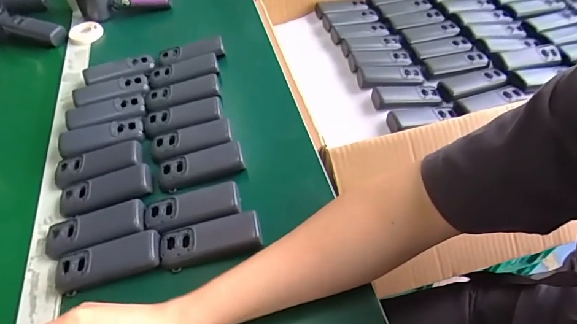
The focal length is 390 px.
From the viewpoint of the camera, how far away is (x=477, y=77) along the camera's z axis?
24.28 inches

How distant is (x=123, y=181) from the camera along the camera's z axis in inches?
17.88

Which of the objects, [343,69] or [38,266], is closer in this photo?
[38,266]

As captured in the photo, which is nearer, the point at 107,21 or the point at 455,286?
the point at 455,286

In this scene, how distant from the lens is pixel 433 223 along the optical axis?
1.135 ft

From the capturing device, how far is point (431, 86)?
61.5 cm

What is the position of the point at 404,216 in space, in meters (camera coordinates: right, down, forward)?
(0.102, 0.049, 0.344)

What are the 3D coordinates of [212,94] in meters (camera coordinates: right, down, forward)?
(-0.106, -0.094, 0.539)

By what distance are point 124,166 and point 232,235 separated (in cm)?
16.8

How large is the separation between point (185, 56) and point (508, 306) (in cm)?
56.2

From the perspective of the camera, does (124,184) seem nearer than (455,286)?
Yes

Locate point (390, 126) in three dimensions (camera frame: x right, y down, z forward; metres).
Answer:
(0.151, -0.053, 0.573)

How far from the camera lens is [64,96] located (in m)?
0.578

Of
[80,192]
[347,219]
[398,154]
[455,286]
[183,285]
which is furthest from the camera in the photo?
[455,286]

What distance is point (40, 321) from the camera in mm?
375

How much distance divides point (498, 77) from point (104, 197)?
59.0 cm

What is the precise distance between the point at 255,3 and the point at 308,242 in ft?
1.702

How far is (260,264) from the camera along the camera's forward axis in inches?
13.39

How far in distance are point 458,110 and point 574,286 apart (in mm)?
272

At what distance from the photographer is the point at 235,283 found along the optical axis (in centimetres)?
33.3

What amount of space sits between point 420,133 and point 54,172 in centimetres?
46.7

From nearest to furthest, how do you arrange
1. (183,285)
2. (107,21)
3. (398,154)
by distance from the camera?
(183,285), (398,154), (107,21)

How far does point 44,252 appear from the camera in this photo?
0.420 metres
